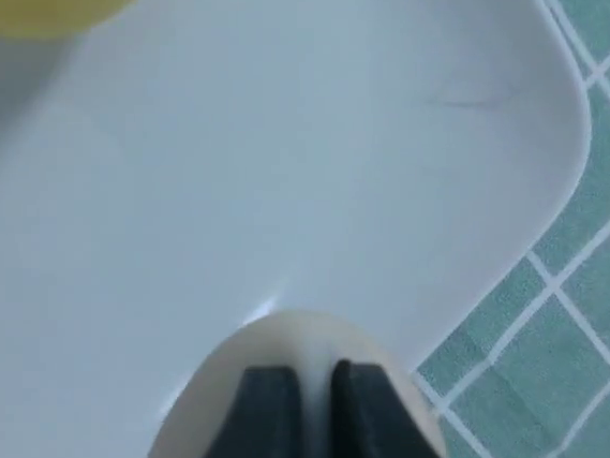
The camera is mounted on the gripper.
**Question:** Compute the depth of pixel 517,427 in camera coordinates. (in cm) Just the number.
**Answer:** 28.7

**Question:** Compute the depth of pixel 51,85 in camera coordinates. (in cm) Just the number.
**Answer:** 20.7

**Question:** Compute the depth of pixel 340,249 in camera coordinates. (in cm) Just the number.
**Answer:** 24.2

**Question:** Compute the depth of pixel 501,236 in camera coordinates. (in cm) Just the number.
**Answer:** 26.6

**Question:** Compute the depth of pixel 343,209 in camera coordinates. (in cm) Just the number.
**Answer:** 24.1

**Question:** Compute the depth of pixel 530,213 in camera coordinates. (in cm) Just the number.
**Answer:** 27.0

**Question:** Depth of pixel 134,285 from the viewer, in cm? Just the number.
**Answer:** 22.0

